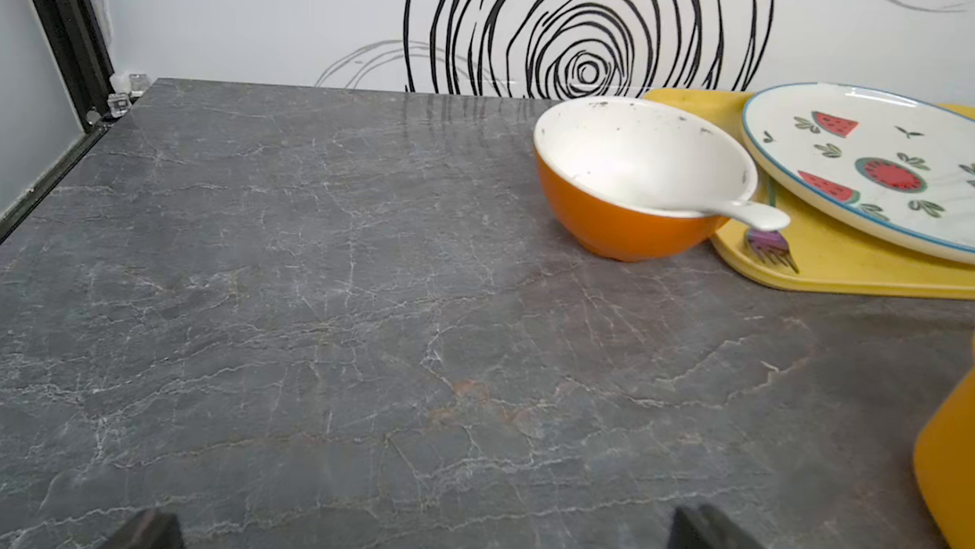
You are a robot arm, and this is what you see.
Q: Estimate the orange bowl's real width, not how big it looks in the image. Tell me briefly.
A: Something like 116mm.
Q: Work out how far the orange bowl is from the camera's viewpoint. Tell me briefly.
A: About 338mm.
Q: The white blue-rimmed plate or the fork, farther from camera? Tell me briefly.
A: Looks like the white blue-rimmed plate.
